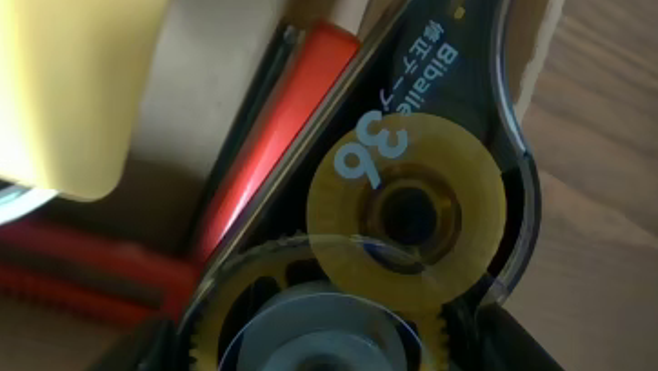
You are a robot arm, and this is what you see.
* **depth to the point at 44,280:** 18.1 cm.
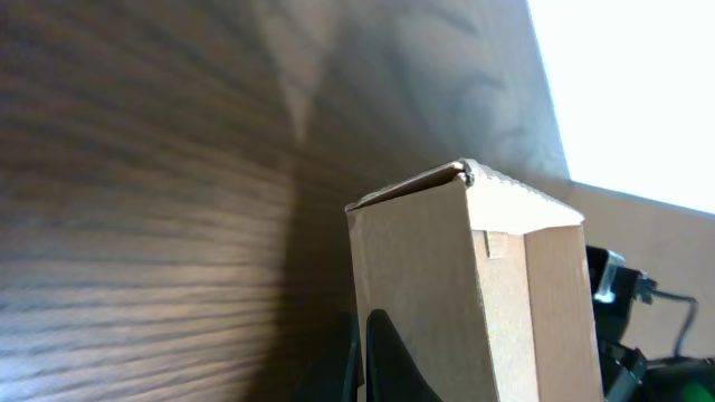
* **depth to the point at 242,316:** 13.6 cm.
